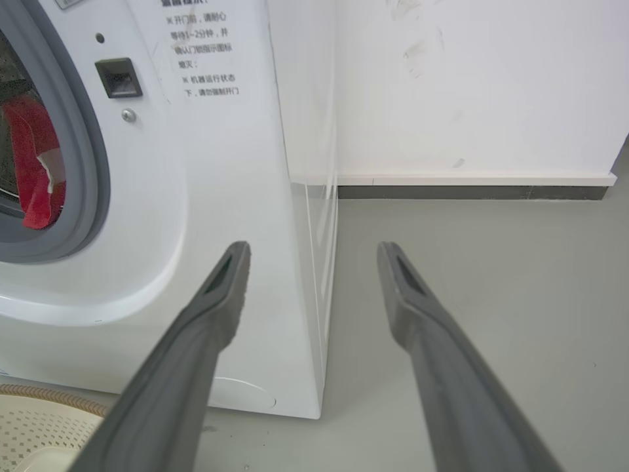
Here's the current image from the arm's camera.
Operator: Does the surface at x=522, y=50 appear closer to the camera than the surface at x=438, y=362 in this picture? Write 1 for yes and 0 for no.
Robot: 0
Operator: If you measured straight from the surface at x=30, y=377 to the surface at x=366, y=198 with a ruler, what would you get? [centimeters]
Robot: 81.4cm.
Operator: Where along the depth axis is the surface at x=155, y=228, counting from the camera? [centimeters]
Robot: 26.6cm.
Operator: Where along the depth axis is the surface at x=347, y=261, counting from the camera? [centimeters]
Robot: 73.7cm.
